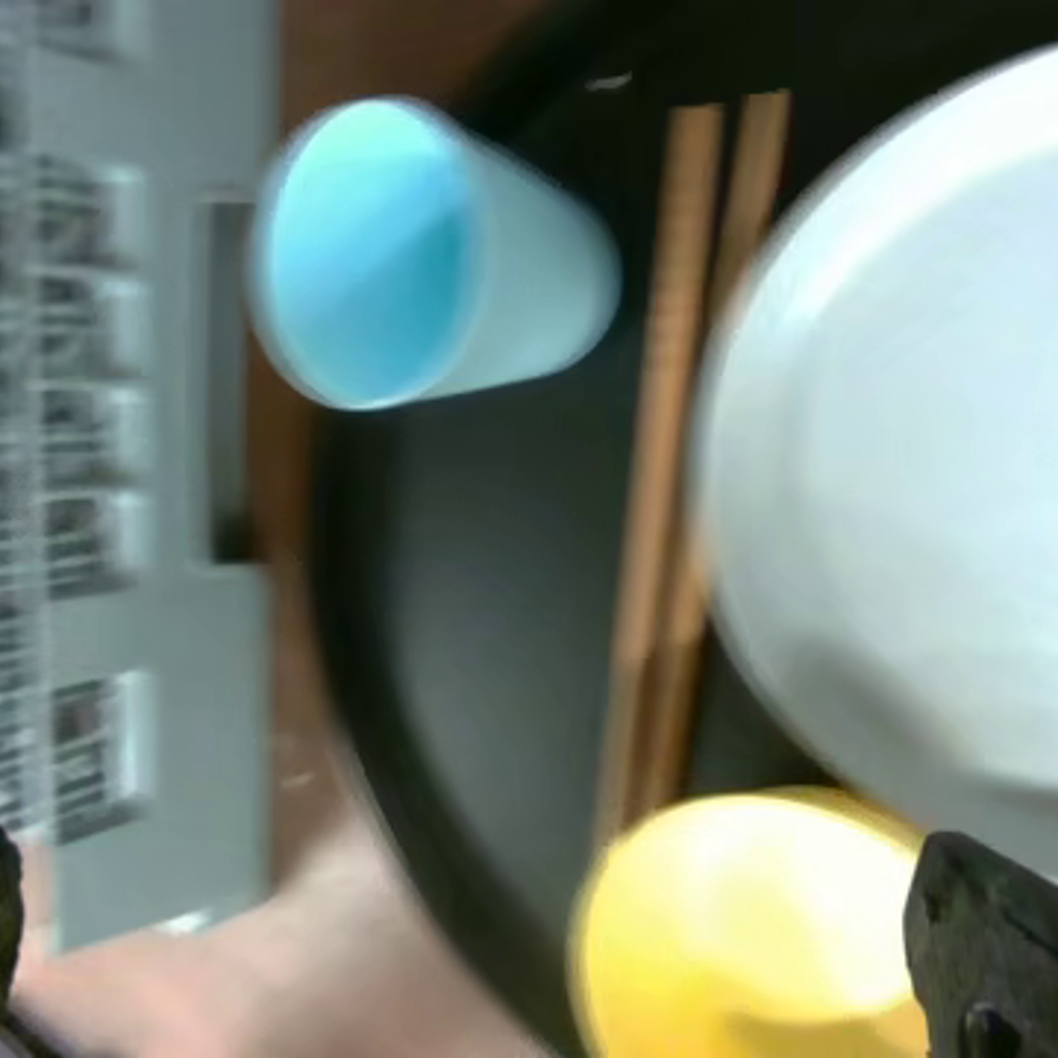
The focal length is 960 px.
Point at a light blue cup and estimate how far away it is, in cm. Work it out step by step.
Location: (430, 260)
Endpoints: (254, 277), (589, 212)
Span in the image = √((589 − 254)² + (277 − 212)²) = 341 px
Real span ≈ 10.0 cm
Distance = focal length × real span / span in the image = 960 × 10.0 / 341 = 28.2 cm
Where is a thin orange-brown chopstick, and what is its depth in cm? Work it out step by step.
Location: (692, 148)
Endpoints: (620, 829), (697, 107)
Span in the image = √((697 − 620)² + (829 − 107)²) = 726 px
Real span ≈ 22.1 cm
Distance = focal length × real span / span in the image = 960 × 22.1 / 726 = 29.2 cm
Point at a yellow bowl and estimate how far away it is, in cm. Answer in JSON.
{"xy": [739, 936], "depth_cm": 28.7}
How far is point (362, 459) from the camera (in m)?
0.37
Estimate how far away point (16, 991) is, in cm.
61.1
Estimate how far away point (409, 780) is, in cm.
36.6
